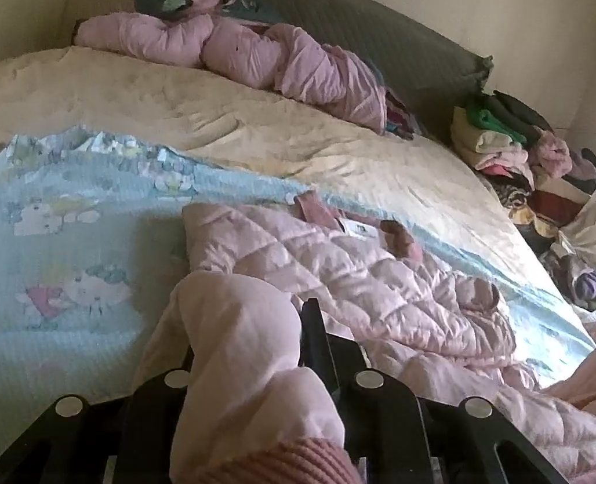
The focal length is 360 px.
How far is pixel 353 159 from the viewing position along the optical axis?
0.982 meters

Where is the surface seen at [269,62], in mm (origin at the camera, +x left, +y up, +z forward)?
(102, 701, 1270)

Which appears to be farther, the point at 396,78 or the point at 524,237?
the point at 396,78

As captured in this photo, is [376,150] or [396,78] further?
[396,78]

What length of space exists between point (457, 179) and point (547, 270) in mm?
775

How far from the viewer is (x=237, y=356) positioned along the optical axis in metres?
0.077

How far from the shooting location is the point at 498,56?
6.213 feet

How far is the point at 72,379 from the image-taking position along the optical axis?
0.237 metres

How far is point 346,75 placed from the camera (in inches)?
50.79

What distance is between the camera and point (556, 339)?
2.008ft

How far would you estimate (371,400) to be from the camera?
75 mm

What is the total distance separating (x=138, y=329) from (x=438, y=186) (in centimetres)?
107.8

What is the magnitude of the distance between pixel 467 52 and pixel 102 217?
226.8 cm

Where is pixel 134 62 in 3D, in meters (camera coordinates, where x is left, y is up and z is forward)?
(0.605, 0.669, 1.114)

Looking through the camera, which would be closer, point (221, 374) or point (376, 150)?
point (221, 374)

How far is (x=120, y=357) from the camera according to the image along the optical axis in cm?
27.8

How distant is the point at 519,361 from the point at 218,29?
1.460 m

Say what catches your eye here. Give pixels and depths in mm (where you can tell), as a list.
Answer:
- grey headboard (359, 7): 1712 mm
- pale pink quilted jacket (388, 286)
